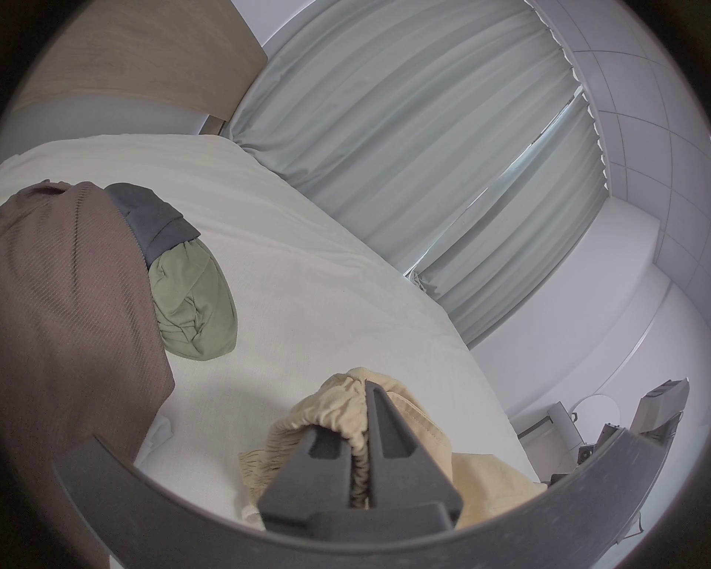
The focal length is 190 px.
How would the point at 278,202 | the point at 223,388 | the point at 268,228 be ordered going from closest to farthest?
the point at 223,388 < the point at 268,228 < the point at 278,202

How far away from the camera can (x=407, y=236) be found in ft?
3.948

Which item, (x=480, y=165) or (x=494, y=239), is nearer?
(x=480, y=165)

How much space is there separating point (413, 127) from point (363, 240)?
724 mm

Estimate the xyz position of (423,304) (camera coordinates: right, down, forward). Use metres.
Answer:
(0.404, 0.114, 1.099)

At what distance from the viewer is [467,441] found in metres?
0.351

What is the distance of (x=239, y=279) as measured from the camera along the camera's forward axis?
0.263 m

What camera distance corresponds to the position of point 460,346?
105.1cm

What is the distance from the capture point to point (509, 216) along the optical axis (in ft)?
3.677

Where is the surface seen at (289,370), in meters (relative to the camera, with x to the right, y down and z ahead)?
(-0.083, 0.107, 0.221)

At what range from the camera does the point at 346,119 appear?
2.567 ft

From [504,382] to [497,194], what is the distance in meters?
1.715

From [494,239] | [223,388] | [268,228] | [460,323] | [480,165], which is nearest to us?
[223,388]

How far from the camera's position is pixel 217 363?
0.534 feet

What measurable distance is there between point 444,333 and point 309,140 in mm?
1234

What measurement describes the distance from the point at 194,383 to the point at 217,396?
0.025m

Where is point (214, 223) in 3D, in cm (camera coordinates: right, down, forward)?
(-25.7, -11.1, 29.2)

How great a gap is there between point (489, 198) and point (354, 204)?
92.3 cm

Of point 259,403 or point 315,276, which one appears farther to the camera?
point 315,276

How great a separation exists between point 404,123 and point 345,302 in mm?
1005

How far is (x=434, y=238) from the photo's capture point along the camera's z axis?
3.988 ft

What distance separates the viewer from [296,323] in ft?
0.952

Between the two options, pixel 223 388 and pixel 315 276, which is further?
pixel 315 276
